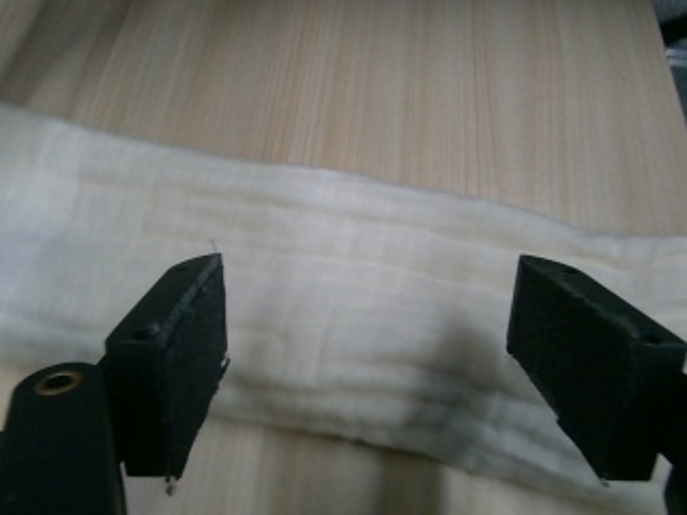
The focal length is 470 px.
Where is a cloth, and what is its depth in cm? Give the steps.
Pixel: (39, 213)
Edge pixels: (252, 419), (300, 171)
Apparent size = sqrt((300 - 252)^2 + (419 - 171)^2) = 253 px
Physical size: about 8.2 cm
Depth = focal length * physical size / apparent size = 470 * 8.2 / 253 = 15.2 cm
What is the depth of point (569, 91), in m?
0.18
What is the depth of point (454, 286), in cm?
14.4
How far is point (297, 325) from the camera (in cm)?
13.8
